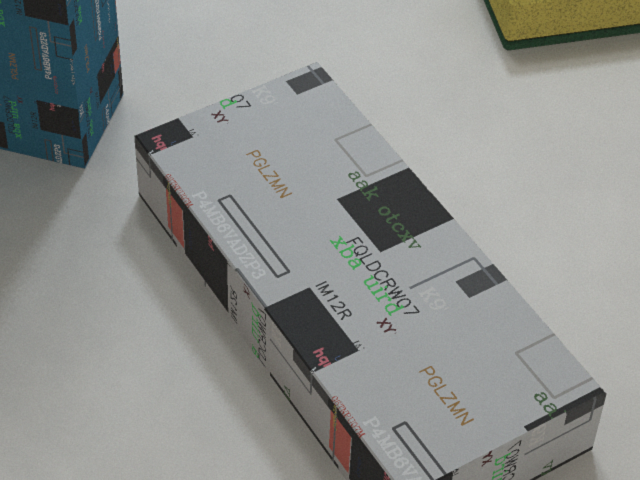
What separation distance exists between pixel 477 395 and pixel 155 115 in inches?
9.93

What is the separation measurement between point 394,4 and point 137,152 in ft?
0.64

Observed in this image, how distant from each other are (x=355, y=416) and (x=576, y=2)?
0.30m

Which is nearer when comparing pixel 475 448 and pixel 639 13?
pixel 475 448

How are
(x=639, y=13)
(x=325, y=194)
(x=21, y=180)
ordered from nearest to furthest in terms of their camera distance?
(x=325, y=194) → (x=21, y=180) → (x=639, y=13)

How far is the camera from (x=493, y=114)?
0.88m

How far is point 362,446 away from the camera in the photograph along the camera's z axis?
70.3 centimetres

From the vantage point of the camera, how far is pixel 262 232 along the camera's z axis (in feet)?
2.53

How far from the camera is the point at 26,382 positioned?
0.77 metres

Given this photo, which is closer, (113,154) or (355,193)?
(355,193)

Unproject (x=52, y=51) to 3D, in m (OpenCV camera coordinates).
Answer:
(-0.122, -0.086, 0.795)

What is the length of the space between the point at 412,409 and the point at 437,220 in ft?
0.34

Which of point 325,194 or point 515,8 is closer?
point 325,194

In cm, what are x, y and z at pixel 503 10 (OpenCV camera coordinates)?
(9.5, -11.9, 90.4)

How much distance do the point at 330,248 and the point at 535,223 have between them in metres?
0.12

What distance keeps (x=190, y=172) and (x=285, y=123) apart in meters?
0.05

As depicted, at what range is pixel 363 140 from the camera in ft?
2.66

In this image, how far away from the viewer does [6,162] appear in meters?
0.85

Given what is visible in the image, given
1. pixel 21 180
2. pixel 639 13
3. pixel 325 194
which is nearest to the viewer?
pixel 325 194

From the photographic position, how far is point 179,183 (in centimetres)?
78.9

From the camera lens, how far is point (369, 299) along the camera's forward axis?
74.8 centimetres

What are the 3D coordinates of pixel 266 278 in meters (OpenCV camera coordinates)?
(-0.023, 0.017, 0.754)

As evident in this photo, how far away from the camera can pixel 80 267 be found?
2.659 feet
